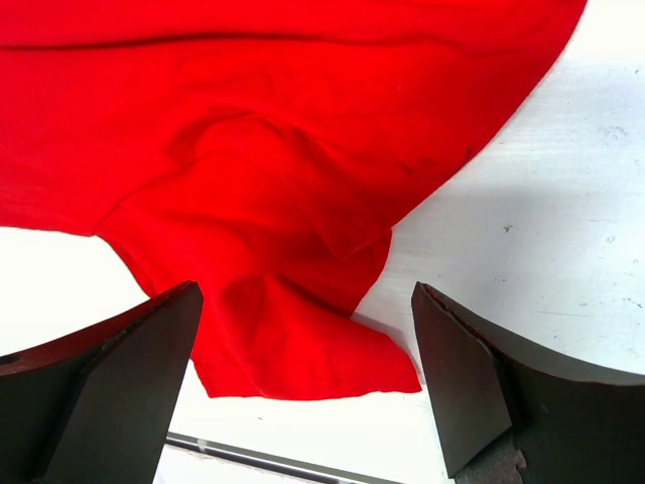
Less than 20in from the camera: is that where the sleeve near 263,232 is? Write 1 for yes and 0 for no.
1
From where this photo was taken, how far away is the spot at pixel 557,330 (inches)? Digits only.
7.6
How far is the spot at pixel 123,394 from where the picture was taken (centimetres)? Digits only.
9.3
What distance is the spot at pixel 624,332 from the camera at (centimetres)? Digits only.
18.3
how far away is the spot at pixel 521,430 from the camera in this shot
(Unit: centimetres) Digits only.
7.0
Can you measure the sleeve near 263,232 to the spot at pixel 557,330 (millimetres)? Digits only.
157
